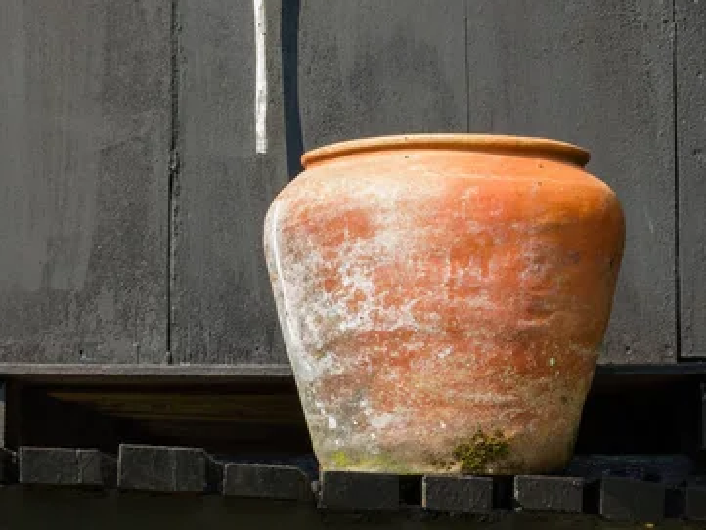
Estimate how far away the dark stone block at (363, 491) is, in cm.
370.7
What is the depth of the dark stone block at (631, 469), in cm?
475.0
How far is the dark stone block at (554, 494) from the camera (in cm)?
372.3
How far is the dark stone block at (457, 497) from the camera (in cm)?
375.6
